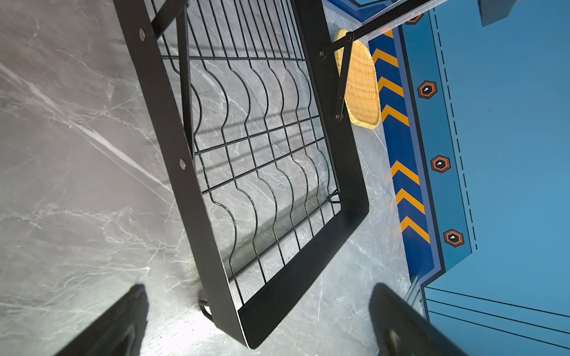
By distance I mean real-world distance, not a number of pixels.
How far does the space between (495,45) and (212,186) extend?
0.732 meters

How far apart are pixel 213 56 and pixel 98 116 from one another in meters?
0.130

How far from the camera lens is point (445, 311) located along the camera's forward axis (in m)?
0.747

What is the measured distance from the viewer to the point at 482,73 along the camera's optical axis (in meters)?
0.605

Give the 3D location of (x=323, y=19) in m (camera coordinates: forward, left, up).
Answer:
(0.348, -0.057, 0.227)

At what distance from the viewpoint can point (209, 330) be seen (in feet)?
0.788

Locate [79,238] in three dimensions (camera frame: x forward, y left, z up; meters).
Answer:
(0.164, 0.160, -0.044)

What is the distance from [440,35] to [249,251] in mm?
723

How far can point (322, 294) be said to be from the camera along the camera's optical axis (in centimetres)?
39.6

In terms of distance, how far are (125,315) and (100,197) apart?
0.146 m

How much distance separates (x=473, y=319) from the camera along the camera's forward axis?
2.321ft

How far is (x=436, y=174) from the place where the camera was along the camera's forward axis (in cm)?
69.8

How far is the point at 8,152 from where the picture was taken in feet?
0.451

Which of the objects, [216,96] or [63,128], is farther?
[216,96]

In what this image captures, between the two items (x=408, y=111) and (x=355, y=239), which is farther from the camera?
(x=408, y=111)

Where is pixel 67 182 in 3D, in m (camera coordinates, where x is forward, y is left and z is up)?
(0.160, 0.168, -0.004)

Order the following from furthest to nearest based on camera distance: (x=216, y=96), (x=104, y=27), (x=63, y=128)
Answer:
(x=216, y=96) → (x=104, y=27) → (x=63, y=128)

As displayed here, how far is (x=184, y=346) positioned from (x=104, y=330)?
7.73 inches

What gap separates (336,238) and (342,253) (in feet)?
0.444

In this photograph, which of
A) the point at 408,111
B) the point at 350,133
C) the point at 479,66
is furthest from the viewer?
the point at 408,111

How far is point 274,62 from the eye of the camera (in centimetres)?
34.7

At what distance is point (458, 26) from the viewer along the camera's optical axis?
615mm

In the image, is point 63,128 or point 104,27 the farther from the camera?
point 104,27
